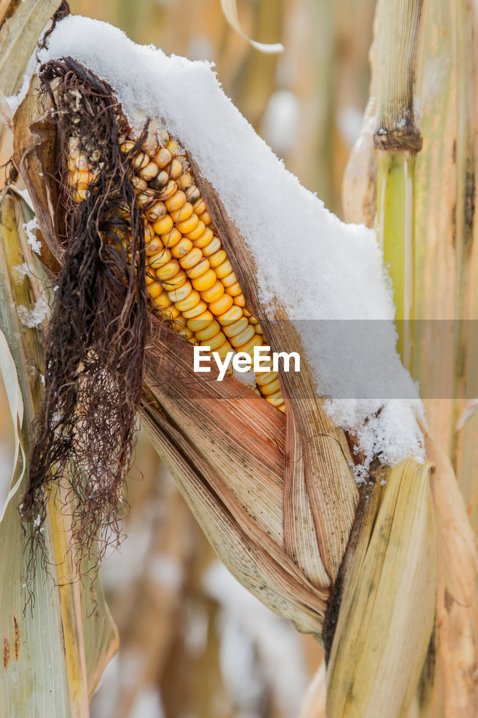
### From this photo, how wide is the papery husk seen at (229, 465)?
2.5 inches

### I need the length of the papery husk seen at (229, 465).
8.5 inches

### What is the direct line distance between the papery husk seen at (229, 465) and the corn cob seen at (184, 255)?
3.2 inches

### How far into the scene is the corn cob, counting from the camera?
8.2 inches

